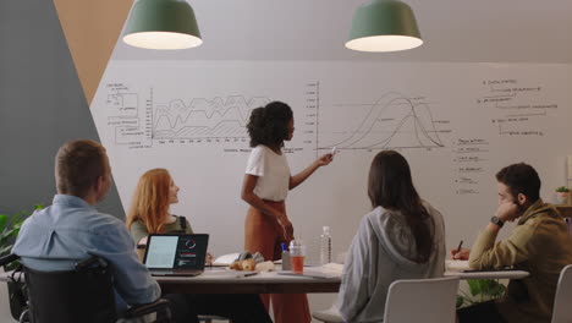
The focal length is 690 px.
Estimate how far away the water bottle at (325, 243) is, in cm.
491.4
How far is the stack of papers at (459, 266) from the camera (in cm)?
331.1
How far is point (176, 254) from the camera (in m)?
3.08
